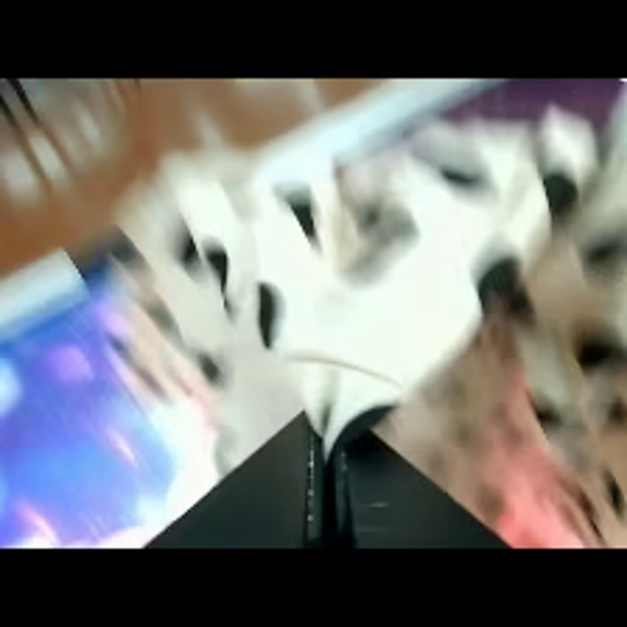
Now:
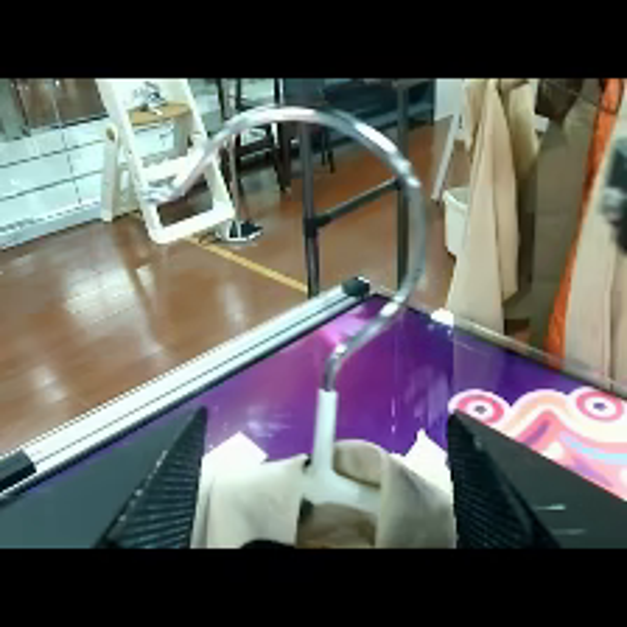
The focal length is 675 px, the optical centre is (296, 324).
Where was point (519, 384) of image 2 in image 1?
out of view
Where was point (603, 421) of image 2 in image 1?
out of view
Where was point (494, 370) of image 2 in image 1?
out of view
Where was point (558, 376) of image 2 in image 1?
out of view
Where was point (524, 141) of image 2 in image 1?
out of view
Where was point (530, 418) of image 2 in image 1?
out of view
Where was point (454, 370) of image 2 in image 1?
out of view
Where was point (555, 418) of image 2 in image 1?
out of view
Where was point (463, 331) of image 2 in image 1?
out of view
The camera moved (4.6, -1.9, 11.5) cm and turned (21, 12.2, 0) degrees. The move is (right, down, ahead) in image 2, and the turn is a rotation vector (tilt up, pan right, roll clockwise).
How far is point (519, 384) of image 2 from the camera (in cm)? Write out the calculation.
In image 1: out of view, so can't triangulate
Depth by eye: about 101.7 cm
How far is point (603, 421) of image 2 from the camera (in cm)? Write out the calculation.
In image 1: out of view, so can't triangulate
Depth by eye: about 93.0 cm
